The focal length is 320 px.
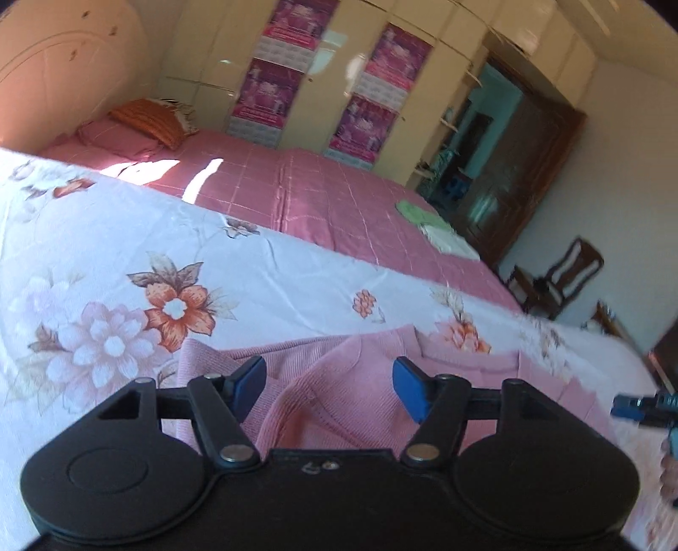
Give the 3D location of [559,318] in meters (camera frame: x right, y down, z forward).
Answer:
(1.869, 0.247, 2.081)

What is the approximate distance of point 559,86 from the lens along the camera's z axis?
190.5 cm

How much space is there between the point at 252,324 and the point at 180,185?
0.942m

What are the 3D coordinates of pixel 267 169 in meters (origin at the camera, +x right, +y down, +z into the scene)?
(-0.294, -0.551, 1.375)

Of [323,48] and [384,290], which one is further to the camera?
[323,48]

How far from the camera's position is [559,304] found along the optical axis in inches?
80.79

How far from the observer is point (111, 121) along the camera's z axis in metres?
1.002

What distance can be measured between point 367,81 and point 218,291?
2.258 m

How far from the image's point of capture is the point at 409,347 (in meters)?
0.264

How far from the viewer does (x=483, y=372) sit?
0.290 metres

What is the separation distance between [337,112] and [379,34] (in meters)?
0.692

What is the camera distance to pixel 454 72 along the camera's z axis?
1.876 m

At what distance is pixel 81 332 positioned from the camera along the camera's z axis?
0.499 ft

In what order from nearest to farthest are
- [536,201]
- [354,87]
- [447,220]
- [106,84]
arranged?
[106,84] → [354,87] → [536,201] → [447,220]

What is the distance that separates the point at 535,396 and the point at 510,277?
2.695 metres

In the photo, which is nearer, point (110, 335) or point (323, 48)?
point (110, 335)

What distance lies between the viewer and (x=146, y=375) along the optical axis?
15.7 cm

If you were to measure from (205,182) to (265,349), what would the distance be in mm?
1022

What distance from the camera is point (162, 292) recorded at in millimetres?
208

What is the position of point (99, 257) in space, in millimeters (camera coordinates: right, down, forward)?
(-181, -24, 198)

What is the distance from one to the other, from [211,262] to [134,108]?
1.421 metres

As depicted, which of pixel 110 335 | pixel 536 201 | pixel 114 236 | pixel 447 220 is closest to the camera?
pixel 110 335

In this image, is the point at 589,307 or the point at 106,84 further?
the point at 589,307
